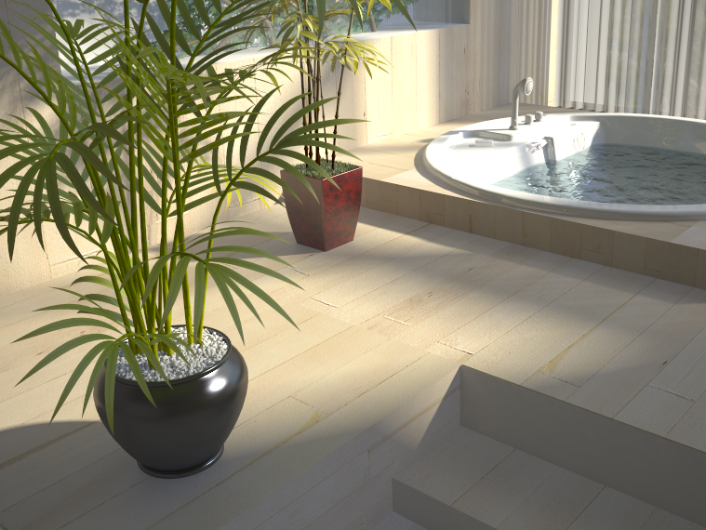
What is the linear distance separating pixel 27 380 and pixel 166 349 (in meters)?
0.59

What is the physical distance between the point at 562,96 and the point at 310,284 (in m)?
2.84

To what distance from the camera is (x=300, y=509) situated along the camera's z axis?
1.70 metres

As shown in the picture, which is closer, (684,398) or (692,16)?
(684,398)

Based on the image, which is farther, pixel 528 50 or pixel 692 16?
pixel 528 50

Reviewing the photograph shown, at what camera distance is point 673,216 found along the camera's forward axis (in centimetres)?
259

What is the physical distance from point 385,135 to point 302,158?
7.61ft

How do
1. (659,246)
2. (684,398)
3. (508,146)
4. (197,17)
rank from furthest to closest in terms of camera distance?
(508,146) > (197,17) > (659,246) > (684,398)

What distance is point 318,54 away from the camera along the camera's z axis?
2.67 m

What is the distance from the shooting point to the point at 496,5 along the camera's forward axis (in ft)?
13.8

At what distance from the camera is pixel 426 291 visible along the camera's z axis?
2.47 m

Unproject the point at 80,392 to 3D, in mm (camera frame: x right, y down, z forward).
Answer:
(-643, 300, 2009)

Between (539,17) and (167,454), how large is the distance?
12.2ft

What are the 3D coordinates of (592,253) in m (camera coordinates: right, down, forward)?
(0.77, -0.04, 2.62)

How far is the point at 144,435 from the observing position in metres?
1.57

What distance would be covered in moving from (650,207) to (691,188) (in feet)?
2.52

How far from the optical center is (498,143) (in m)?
3.63

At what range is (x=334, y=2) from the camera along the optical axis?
3.41 metres

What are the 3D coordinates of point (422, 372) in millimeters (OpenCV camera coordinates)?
(171, 261, 2023)

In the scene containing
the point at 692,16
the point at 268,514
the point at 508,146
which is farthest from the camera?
the point at 692,16

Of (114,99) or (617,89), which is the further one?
(617,89)

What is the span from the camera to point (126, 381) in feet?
5.15

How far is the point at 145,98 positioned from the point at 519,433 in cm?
118
